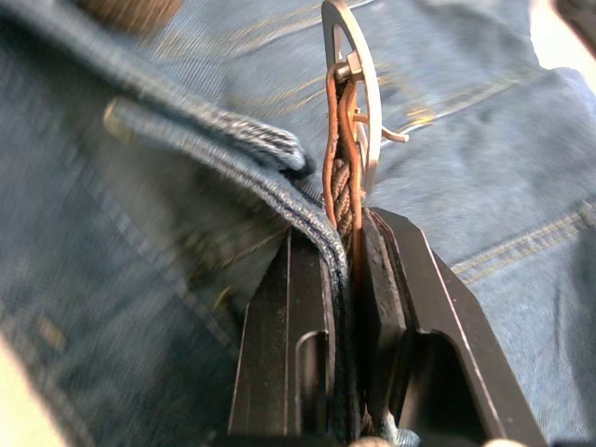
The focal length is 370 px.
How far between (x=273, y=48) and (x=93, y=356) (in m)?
0.17

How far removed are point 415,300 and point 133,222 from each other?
83 mm

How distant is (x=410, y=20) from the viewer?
22.1 cm

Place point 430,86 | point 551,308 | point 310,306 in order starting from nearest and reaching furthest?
point 310,306 → point 551,308 → point 430,86

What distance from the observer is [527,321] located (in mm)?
147

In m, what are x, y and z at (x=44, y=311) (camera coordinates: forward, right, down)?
(0.092, -0.066, 0.023)

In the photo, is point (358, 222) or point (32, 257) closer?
point (358, 222)

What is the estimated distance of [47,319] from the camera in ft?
0.30

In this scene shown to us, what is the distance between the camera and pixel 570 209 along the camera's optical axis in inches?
6.85

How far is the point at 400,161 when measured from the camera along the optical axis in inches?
6.38

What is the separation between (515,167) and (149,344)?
178mm

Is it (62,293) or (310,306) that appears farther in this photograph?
(62,293)

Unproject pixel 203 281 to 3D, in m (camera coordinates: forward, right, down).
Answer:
(0.102, -0.027, 0.017)

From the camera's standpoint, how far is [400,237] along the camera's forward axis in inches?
2.87

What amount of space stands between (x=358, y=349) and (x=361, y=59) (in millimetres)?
62

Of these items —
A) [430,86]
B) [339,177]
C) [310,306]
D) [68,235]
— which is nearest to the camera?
[310,306]

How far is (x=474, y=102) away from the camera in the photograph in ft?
0.64

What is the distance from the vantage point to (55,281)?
97mm

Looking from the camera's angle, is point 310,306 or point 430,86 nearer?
point 310,306

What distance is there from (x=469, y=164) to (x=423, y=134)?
26 mm

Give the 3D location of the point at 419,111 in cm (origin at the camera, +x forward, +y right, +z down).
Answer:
(18.2, 6.0, -5.5)

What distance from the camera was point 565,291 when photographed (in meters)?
0.16

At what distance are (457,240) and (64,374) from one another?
14.0 centimetres
